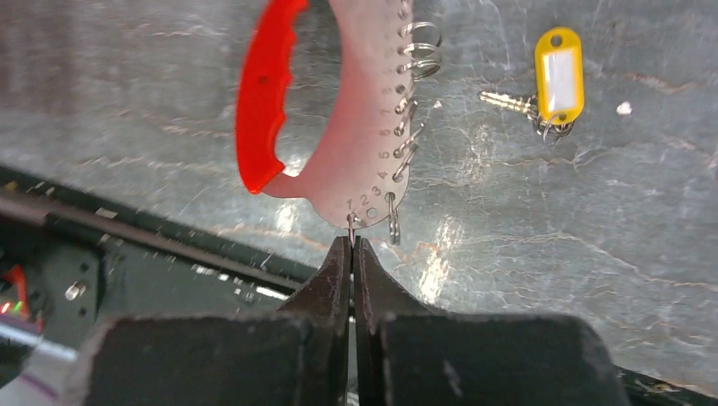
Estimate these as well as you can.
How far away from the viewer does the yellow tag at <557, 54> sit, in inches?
about 7.4 in
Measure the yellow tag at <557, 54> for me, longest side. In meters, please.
about 0.049 m
